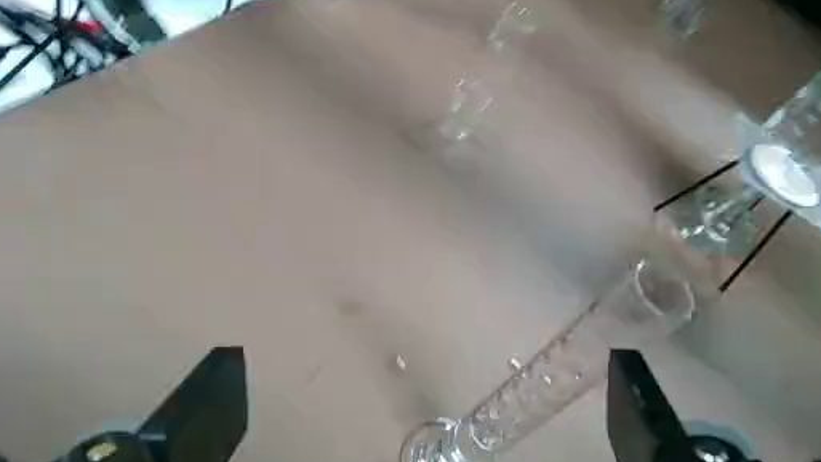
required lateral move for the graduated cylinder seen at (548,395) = right
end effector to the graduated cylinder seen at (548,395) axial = 0.151 m
